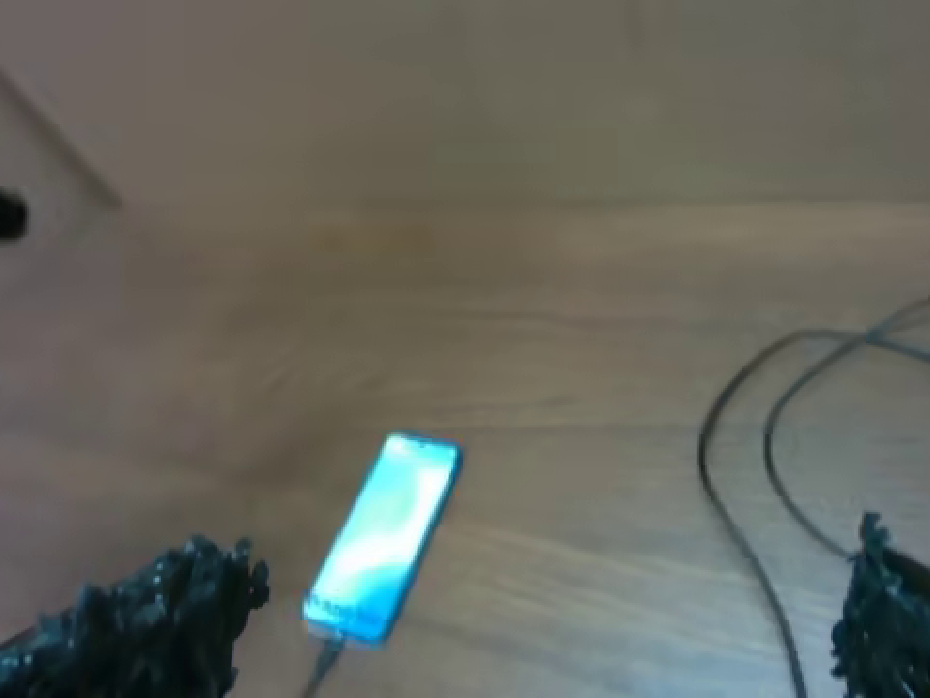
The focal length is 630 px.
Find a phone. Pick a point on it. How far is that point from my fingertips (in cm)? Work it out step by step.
Where the fingertips would meet: at (549, 577), depth ≈ 9.5 cm
Phone: at (365, 580), depth ≈ 47.3 cm
Ahead = object depth - fingertip depth = 47.3 - 9.5 = 37.8 cm
Right of the fingertips ≈ -14.0 cm
Down from the fingertips ≈ 14.2 cm
Straight-line distance = √(ahead² + right² + down²) = √(37.8² + (-14.0)² + 14.2²) = 42.7 cm
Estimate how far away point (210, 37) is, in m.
0.662
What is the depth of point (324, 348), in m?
0.656
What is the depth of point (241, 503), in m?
0.556
